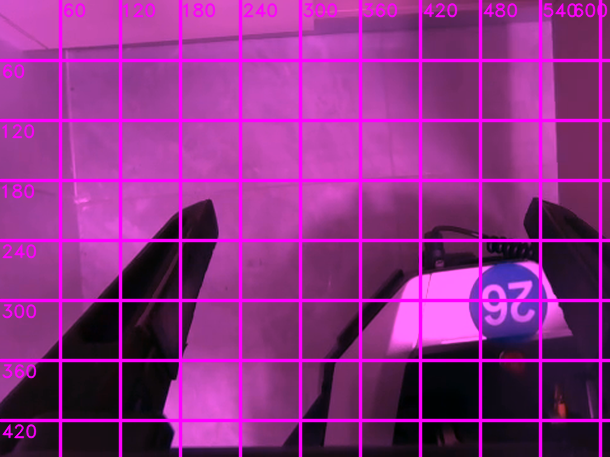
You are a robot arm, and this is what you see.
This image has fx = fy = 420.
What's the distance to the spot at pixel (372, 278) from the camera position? 72.0 centimetres.
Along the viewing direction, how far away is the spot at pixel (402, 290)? 47.5 centimetres.
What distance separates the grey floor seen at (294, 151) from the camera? 73.5 centimetres.
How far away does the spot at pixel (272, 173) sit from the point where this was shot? 73.6 centimetres.
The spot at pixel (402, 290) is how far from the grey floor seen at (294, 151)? 35.7 centimetres.
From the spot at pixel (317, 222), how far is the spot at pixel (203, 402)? 36.8 centimetres.
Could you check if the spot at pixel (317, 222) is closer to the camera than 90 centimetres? Yes.
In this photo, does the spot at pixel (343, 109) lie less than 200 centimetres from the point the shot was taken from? Yes.
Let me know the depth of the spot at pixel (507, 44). 72.4 centimetres.
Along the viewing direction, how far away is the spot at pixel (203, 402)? 73.1 centimetres.
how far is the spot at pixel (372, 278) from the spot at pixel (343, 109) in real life 30.3 centimetres.
